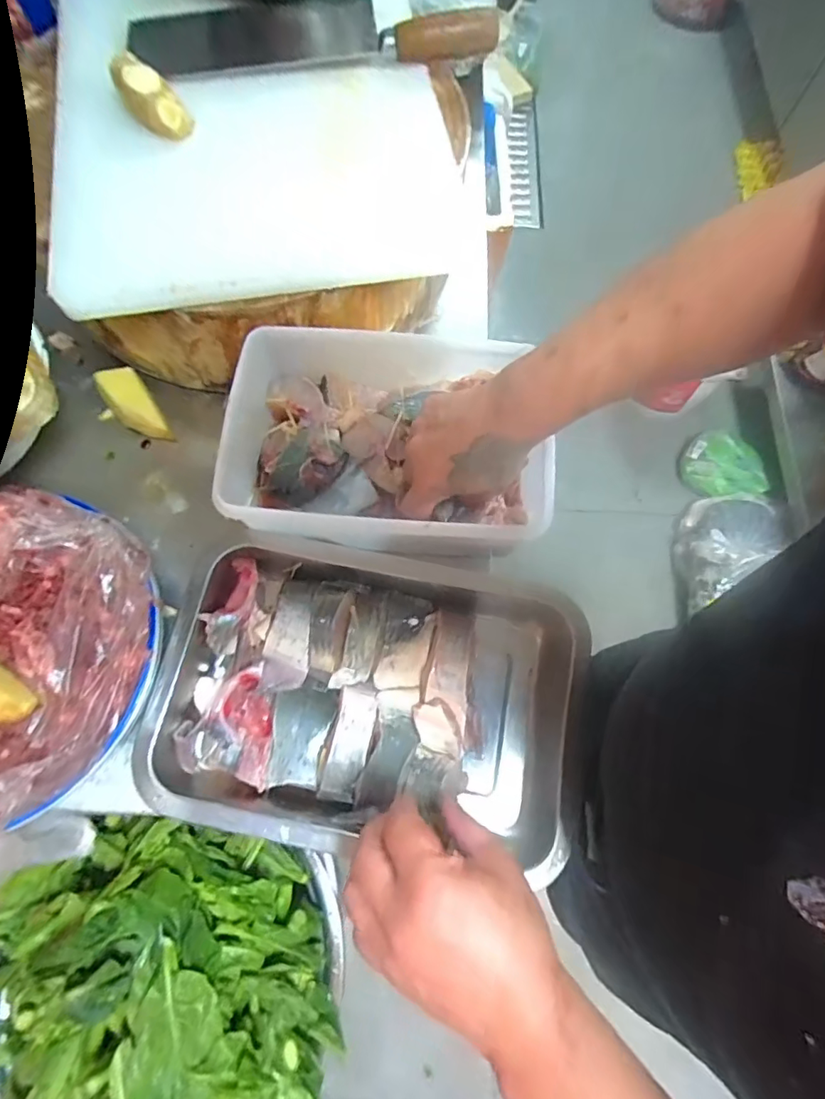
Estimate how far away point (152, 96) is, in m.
0.40
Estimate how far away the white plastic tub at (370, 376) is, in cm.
43.5
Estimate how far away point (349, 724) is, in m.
0.38
